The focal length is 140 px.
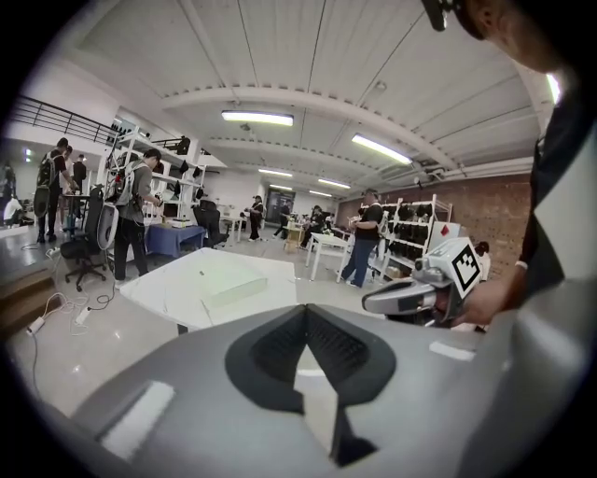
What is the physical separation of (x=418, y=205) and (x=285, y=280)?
3.194 metres

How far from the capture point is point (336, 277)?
2.869m

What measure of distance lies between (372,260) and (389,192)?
2.402 m

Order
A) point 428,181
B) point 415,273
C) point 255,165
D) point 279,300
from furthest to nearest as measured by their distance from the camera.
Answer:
point 255,165, point 428,181, point 279,300, point 415,273

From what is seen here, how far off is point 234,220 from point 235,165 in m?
2.979

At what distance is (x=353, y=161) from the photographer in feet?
11.671

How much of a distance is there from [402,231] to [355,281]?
1.639 metres

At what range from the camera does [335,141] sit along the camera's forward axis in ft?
9.148

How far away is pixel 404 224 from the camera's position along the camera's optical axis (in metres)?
2.795

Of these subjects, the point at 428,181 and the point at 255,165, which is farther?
the point at 255,165

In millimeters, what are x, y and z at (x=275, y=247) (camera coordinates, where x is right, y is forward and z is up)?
(-818, 4345, -331)

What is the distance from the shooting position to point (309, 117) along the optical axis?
2128 millimetres

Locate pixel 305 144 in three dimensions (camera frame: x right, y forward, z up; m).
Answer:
(0.094, 3.195, 2.368)

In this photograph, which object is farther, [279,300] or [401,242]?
[401,242]

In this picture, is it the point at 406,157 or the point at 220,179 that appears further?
the point at 220,179

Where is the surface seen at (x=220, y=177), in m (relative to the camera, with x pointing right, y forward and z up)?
(-3.417, 5.190, 2.508)

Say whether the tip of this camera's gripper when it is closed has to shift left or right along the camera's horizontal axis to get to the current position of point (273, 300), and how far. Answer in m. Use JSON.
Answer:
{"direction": "left", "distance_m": 0.125}

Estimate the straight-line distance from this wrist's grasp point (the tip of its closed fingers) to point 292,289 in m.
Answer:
0.591

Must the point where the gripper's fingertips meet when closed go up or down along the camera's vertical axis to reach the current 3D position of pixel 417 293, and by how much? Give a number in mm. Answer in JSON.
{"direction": "down", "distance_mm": 25}

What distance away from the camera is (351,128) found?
219.4 centimetres

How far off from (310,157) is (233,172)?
11.313ft

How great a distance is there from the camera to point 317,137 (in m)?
2.789

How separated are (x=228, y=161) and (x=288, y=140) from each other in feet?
10.256

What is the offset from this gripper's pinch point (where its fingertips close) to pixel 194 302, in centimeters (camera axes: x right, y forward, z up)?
(-39.7, 30.1, -18.2)

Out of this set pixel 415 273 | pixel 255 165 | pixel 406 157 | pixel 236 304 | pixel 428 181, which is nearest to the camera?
pixel 415 273

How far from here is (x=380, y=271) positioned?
341.7 centimetres

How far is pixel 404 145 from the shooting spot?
2.109 m
